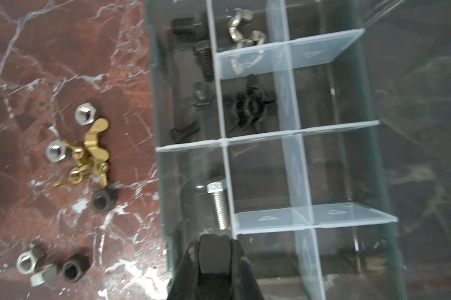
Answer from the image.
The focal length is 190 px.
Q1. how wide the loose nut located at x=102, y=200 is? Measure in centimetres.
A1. Around 2.5 centimetres.

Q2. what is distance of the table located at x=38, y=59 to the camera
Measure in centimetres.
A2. Around 25.2 centimetres.

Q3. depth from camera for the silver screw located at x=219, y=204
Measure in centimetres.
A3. Around 19.8 centimetres.

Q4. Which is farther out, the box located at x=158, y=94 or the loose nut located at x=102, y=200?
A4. The loose nut.

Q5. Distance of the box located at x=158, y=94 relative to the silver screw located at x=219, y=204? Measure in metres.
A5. Around 0.122 metres.

